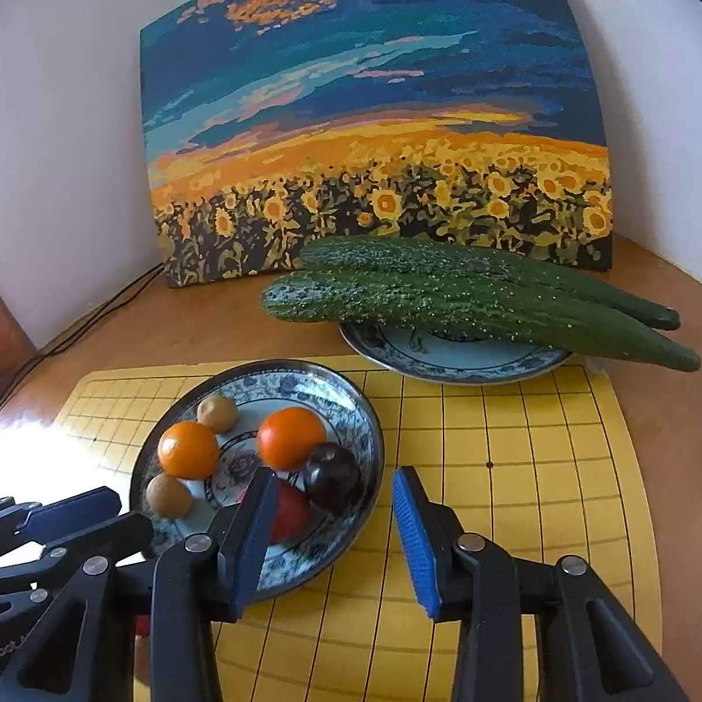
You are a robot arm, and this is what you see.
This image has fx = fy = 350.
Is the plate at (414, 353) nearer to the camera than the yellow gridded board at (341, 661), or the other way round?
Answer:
yellow gridded board
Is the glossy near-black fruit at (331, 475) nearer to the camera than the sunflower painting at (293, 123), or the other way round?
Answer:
glossy near-black fruit
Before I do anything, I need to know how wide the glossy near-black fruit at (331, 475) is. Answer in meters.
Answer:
0.025
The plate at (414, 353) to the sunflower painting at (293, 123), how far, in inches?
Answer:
10.0
